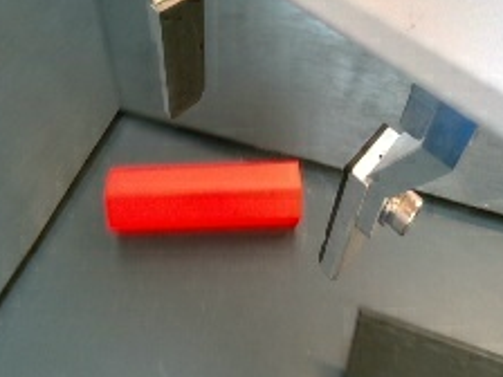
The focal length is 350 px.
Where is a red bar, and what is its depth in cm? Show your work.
Position in the image: (223, 196)
Opposite edges: (106, 201), (301, 193)
Span in the image = sqrt((301 - 106)**2 + (201 - 193)**2) = 195 px
Physical span ~ 14.8 cm
Distance from the camera = focal length * physical span / span in the image = 350 * 14.8 / 195 = 26.6 cm
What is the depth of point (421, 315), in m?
0.25
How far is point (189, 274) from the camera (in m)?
0.27
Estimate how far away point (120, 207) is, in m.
0.27
